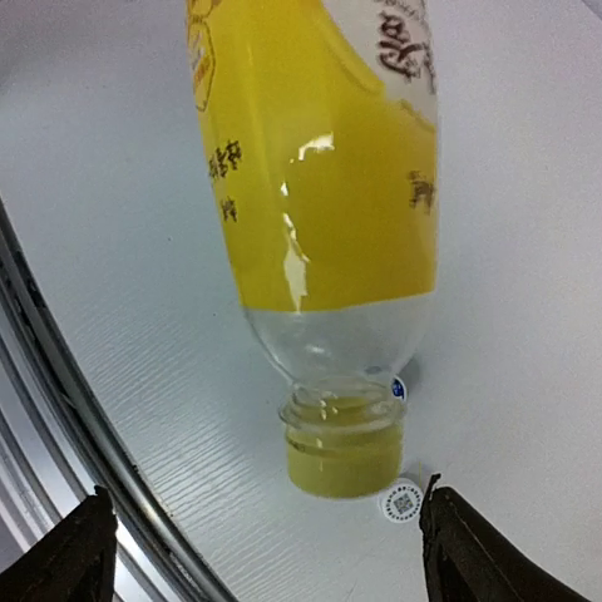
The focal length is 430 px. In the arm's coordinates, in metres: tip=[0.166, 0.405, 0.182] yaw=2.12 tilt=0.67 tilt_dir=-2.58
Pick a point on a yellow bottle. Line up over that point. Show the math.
Yellow bottle: at (316, 103)
Where the gripper would land: (271, 438)
Error right in the picture ≈ 0.011 m
Error up in the picture ≈ 0.086 m
Picture right, in the arm's axes = (cos(yaw), sin(yaw)) = (cos(2.12), sin(2.12)) = (-0.522, 0.853)
Picture up, in the arm's axes = (-sin(yaw), cos(yaw)) = (-0.853, -0.522)
Move = error right × picture right + error up × picture up = 0.011 × (-0.522, 0.853) + 0.086 × (-0.853, -0.522) = (-0.079, -0.036) m
Goal = tip + move = (0.166, 0.405) + (-0.079, -0.036) = (0.087, 0.369) m
Distance to move = √((-0.079)² + (-0.036)²) = 0.087 m
Lined up already (within 0.02 m)? 0.087 ≥ 0.02, so no
